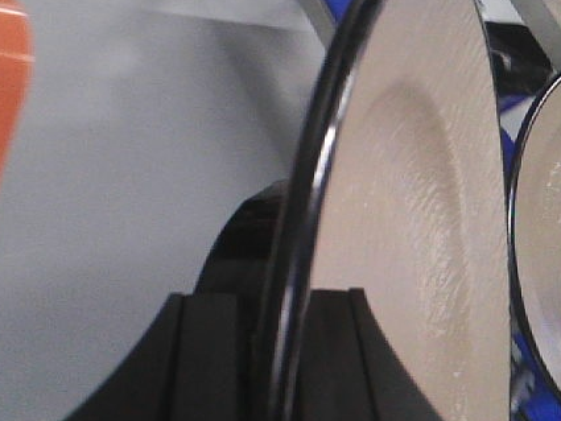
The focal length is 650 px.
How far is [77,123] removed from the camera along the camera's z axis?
1.551m

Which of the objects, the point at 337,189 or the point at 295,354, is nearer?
the point at 295,354

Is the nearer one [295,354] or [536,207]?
[295,354]

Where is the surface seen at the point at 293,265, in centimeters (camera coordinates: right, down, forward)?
(0.2, 0.8, 8.9)

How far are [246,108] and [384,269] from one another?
6.244 feet

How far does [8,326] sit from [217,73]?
108.6 cm

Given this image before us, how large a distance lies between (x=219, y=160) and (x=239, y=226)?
172.5cm

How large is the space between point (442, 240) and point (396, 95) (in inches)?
2.83

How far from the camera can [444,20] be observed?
0.174 metres

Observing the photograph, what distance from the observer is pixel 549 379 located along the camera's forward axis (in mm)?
357

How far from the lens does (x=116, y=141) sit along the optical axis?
63.51 inches

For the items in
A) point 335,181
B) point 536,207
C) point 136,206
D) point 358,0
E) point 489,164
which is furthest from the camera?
point 136,206

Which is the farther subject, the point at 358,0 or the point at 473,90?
the point at 473,90

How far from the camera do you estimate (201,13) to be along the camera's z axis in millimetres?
2123

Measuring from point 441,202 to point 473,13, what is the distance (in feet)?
0.199

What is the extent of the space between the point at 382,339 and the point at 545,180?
0.994 ft

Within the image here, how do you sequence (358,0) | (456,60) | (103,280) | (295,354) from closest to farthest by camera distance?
(295,354) < (358,0) < (456,60) < (103,280)

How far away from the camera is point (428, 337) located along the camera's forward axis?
0.729 ft

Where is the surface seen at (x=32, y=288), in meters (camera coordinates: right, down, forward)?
(-0.492, 0.154, 1.294)

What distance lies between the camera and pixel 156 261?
60.43 inches

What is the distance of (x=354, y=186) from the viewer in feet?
0.530

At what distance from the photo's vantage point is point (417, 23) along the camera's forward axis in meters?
0.159

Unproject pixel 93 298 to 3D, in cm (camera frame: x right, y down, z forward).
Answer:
(-39.5, 18.6, 137.9)
